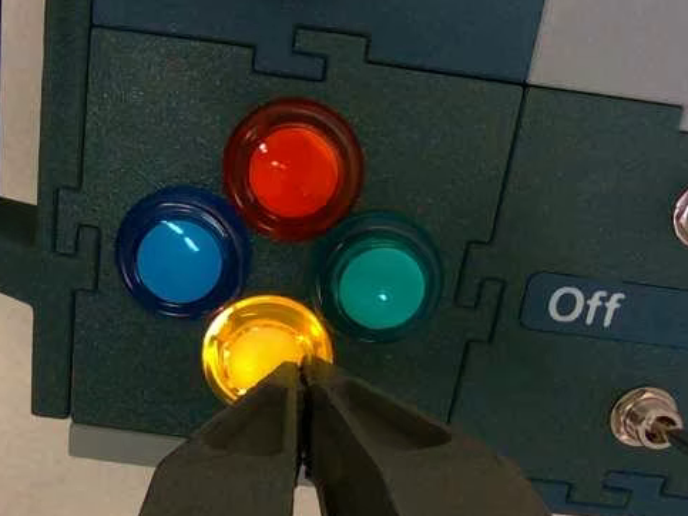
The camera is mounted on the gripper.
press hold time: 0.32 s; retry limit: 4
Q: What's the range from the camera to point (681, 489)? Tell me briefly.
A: It's 17.3 centimetres away.
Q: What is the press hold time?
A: The press hold time is 0.32 s.
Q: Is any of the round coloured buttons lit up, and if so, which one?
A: Yes, the yellow button at the bottom of the group is lit up.
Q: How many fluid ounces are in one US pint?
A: 16 US fluid ounces
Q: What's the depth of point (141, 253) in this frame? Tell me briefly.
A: Around 13.3 centimetres.
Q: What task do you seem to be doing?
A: I seem to be pressing one of the coloured buttons on a dark panel.
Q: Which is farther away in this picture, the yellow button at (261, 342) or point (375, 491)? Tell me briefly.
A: The yellow button at (261, 342).
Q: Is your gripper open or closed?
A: Closed, with the fingertips together
